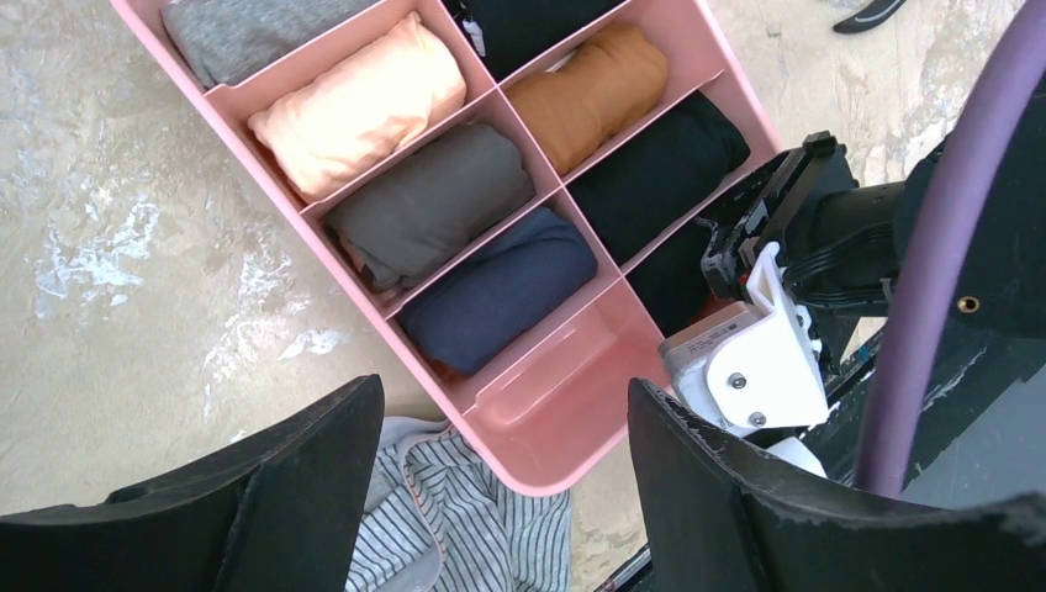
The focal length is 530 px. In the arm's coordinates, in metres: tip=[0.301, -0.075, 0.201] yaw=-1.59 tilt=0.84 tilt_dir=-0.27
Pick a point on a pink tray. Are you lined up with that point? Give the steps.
Pink tray: pixel (535, 410)
Going straight down, the gripper lands at: (443, 336)
Offset right in the picture ≈ 0.067 m
Offset up in the picture ≈ -0.055 m
Picture right, in the arm's axes = (cos(yaw), sin(yaw)) = (cos(-1.59), sin(-1.59)) = (-0.019, -1.000)
Picture up, in the arm's axes = (-sin(yaw), cos(yaw)) = (1.000, -0.019)
Move = offset right × picture right + offset up × picture up = 0.067 × (-0.019, -1.000) + (-0.055) × (1.000, -0.019) = (-0.056, -0.066) m
Goal = tip + move = (0.301, -0.075) + (-0.056, -0.066) = (0.245, -0.141) m
Distance to move = √((-0.056)² + (-0.066)²) = 0.087 m
Lined up (within 0.02 m)? 0.087 ≥ 0.02, so no
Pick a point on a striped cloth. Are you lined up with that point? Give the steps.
Striped cloth: pixel (455, 535)
Going straight down, the gripper lands at: (443, 336)
Offset right in the picture ≈ 0.016 m
Offset up in the picture ≈ -0.133 m
Picture right, in the arm's axes = (cos(yaw), sin(yaw)) = (cos(-1.59), sin(-1.59)) = (-0.019, -1.000)
Picture up, in the arm's axes = (-sin(yaw), cos(yaw)) = (1.000, -0.019)
Move = offset right × picture right + offset up × picture up = 0.016 × (-0.019, -1.000) + (-0.133) × (1.000, -0.019) = (-0.133, -0.013) m
Goal = tip + move = (0.301, -0.075) + (-0.133, -0.013) = (0.168, -0.088) m
Distance to move = √((-0.133)² + (-0.013)²) = 0.134 m
Lined up (within 0.02 m)? 0.134 ≥ 0.02, so no
